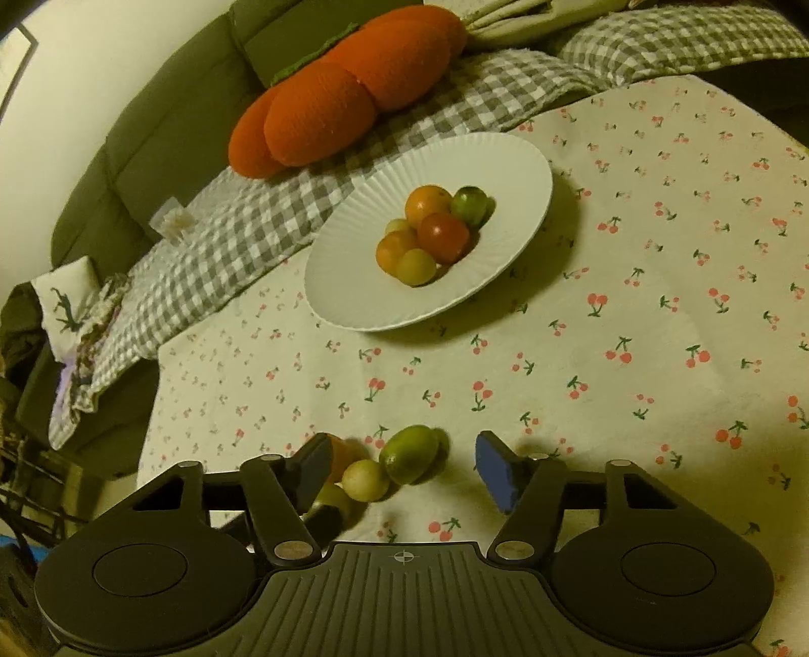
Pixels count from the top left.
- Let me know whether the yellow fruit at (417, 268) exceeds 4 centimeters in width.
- No.
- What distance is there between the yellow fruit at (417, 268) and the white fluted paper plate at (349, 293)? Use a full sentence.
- Going straight from the yellow fruit at (417, 268) to the white fluted paper plate at (349, 293) covers 6.2 centimeters.
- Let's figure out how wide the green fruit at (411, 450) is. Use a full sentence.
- The green fruit at (411, 450) has a width of 3.3 centimeters.
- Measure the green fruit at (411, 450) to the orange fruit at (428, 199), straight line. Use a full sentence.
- The estimated distance from the orange fruit at (428, 199) to the green fruit at (411, 450) is 18.7 centimeters.
